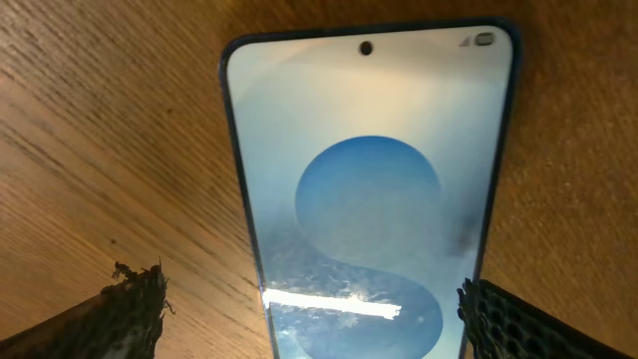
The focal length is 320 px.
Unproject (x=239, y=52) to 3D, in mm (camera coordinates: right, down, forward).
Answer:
(-21, -33, 83)

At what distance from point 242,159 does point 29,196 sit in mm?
77

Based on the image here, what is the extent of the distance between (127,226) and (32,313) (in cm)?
6.4

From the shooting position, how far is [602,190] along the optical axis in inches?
4.20

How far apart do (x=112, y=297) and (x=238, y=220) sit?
4.4 centimetres

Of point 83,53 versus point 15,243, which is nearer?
point 83,53

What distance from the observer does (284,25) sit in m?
0.086

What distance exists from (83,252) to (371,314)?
0.355ft

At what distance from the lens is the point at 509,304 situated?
3.17 inches

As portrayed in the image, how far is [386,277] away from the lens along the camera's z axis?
0.111 meters

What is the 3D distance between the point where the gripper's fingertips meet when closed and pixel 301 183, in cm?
3.3

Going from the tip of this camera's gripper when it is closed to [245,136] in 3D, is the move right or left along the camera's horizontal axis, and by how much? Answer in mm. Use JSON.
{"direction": "left", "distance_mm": 20}

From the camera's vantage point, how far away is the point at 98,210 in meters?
0.110

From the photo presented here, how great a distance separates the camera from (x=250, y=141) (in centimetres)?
9.4

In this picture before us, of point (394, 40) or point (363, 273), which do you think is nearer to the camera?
point (394, 40)

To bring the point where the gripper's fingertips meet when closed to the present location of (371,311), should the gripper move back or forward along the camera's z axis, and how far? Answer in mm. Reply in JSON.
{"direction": "forward", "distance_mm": 23}

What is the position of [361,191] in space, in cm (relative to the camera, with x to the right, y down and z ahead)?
(1.3, 0.4, 9.8)

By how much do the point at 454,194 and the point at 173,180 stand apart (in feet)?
0.292

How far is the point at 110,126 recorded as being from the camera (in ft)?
0.322

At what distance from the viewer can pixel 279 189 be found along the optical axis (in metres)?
0.100

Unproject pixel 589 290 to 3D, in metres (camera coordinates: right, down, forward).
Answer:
(0.106, 0.043, 0.125)

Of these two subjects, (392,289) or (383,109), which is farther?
(392,289)

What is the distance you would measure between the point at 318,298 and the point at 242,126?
6.7 cm

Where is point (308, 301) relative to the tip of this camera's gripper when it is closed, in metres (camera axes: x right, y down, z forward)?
(-0.003, 0.011, 0.023)

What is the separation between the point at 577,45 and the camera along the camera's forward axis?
87 mm
